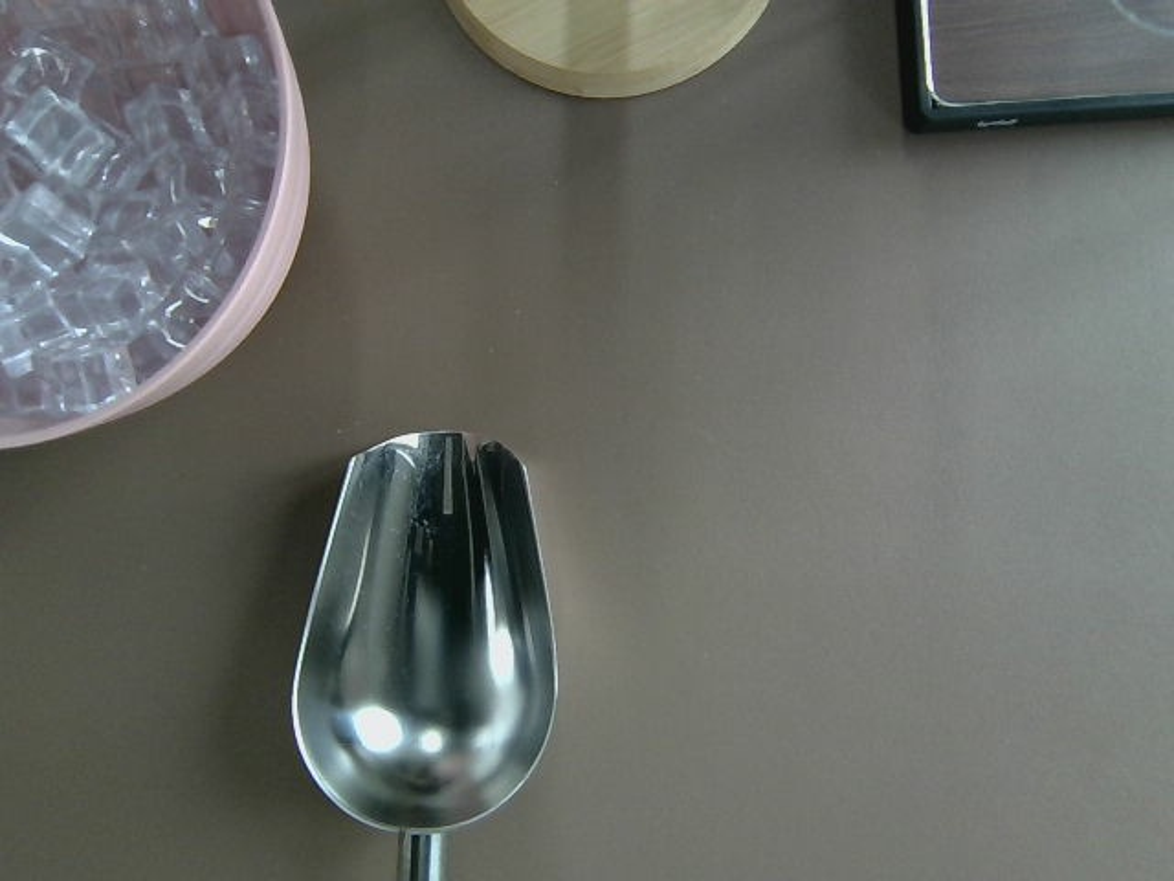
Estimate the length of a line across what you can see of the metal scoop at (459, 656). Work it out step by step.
Physical size: about 9.6 cm
Edge pixels: (298, 656), (556, 656)
Size in the image = 556 - 298 = 258 px
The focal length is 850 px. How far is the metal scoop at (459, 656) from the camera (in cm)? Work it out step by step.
Distance from the camera = focal length * physical size / size in the image = 850 * 9.6 / 258 = 31.6 cm
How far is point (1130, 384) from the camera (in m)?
0.345
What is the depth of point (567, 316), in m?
0.350
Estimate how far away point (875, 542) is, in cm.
34.6
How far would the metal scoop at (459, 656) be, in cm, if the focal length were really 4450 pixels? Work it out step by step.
Distance from the camera = focal length * physical size / size in the image = 4450 * 9.6 / 258 = 165.6 cm
